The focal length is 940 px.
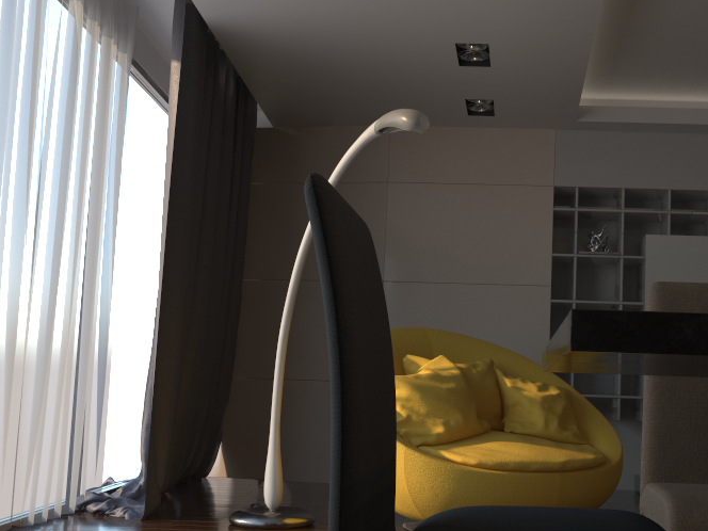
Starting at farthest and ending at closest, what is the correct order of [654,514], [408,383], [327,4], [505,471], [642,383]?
[642,383], [327,4], [408,383], [505,471], [654,514]

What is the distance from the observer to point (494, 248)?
6415 mm

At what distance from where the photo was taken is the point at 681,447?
83.5 inches

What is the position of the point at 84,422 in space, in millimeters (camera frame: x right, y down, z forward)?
(-1336, 794, 4946)

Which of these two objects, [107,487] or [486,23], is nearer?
[486,23]

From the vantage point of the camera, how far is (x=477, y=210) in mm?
6468

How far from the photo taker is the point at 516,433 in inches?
184

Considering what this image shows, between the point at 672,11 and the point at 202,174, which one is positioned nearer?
the point at 672,11

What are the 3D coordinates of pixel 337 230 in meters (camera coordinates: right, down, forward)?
(-0.02, -0.05, 1.26)

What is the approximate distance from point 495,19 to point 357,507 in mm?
3819

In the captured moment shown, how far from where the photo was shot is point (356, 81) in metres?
5.77

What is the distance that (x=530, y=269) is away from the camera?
635 cm

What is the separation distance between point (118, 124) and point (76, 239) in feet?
2.75

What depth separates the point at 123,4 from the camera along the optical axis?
5.26 metres

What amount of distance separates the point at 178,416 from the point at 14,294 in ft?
5.80

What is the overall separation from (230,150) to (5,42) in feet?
7.55

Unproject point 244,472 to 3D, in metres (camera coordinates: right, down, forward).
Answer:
(-0.75, 1.44, 6.66)

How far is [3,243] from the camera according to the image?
397 centimetres

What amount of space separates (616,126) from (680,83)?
555 mm

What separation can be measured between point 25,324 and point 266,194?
2.89 m

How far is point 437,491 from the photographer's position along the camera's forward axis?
396cm

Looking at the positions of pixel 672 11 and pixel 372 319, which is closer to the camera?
pixel 372 319

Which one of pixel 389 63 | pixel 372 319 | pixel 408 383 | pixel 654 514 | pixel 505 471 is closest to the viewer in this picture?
pixel 372 319
